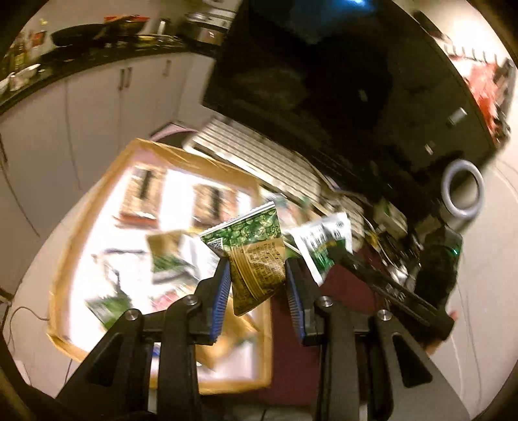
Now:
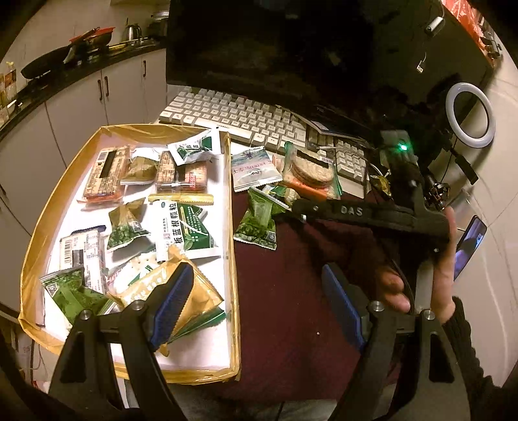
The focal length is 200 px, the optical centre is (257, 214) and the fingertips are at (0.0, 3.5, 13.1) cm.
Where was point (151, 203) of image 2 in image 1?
[189, 235]
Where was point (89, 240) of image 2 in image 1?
[131, 263]
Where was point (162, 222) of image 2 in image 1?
[204, 259]
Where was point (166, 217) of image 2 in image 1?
[207, 253]
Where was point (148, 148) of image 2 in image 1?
[182, 174]
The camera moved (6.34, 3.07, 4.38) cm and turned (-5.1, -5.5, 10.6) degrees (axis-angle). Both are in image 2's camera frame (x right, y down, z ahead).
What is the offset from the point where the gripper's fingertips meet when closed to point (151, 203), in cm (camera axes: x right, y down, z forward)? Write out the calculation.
Same point in image 1: (189, 235)
Lens distortion: too large to triangulate
Depth by eye ≈ 20.9 cm
Right of the camera ≈ -12.4 cm
Down from the camera ≈ -1.3 cm
Offset = (right, down, depth) − fingertips = (-12.4, -1.3, 20.9) − (0.0, 3.5, 13.1) = (-12.4, -4.8, 7.8) cm
Would the fingertips close on that exact spot? no
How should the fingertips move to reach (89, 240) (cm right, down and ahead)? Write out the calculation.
Same point in image 1: (131, 263)
Lens distortion: too large to triangulate
Depth by eye ≈ 14.6 cm
Right of the camera ≈ -16.8 cm
Down from the camera ≈ 2.6 cm
Offset = (right, down, depth) − fingertips = (-16.8, 2.6, 14.6) − (0.0, 3.5, 13.1) = (-16.8, -0.9, 1.5) cm
Would the fingertips close on that exact spot? no
